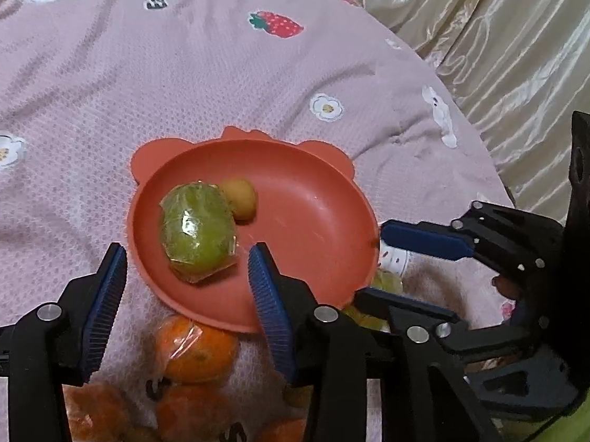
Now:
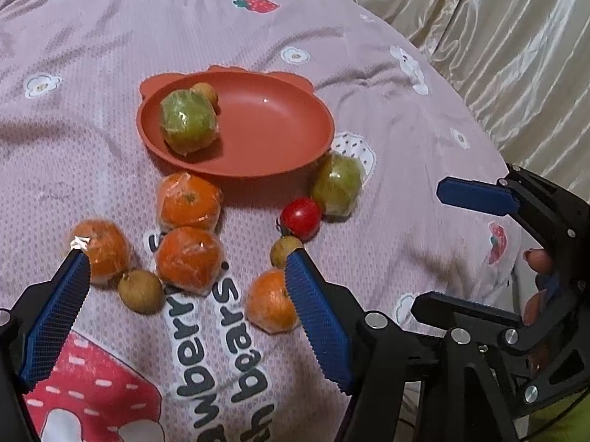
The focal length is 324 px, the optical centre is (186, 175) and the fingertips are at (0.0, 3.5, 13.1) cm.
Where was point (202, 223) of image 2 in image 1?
[212, 380]
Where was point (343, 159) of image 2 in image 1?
[385, 279]
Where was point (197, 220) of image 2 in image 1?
[208, 379]
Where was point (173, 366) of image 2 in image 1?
out of view
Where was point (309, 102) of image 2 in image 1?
[350, 193]
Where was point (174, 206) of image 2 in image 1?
[181, 368]
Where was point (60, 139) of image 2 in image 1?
[25, 245]
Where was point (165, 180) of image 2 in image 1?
[167, 324]
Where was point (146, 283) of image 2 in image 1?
out of view
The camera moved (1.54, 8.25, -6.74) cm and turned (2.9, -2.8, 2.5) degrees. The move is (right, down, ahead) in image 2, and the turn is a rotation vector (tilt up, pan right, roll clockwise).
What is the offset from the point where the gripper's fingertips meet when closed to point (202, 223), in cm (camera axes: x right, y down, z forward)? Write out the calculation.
Match in image 1: (212, 380)
Lens distortion: too large to triangulate
Depth by eye ≈ 20.3 cm
Right of the camera = (x - centre x) × depth / focal length = (202 - 186) × 20.3 / 324 = 1.0 cm
Down from the camera = (y - centre y) × depth / focal length = (223 - 175) × 20.3 / 324 = 3.0 cm
From the fingertips = (right, down, depth) - fingertips = (1.0, 3.0, 20.3) - (0.0, 3.5, 13.1) = (1.0, -0.5, 7.2) cm
Between the fingers? no
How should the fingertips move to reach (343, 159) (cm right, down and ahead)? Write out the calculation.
Match in image 1: (385, 279)
Lens distortion: too large to triangulate
Depth by eye ≈ 22.9 cm
Right of the camera ≈ 12.2 cm
Down from the camera ≈ -1.2 cm
From the fingertips = (right, down, depth) - fingertips = (12.2, -1.2, 22.9) - (0.0, 3.5, 13.1) = (12.2, -4.7, 9.8) cm
Between the fingers? no
